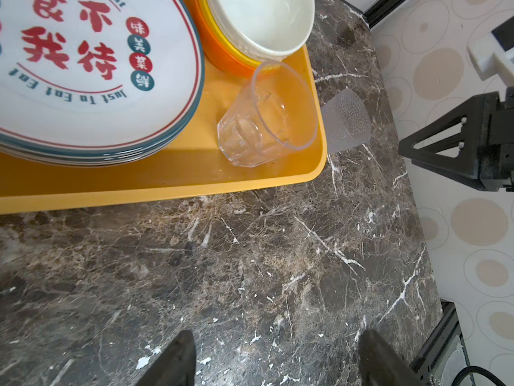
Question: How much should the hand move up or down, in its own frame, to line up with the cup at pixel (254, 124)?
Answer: up by 4.7 cm

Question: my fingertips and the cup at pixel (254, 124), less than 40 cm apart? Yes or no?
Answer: yes

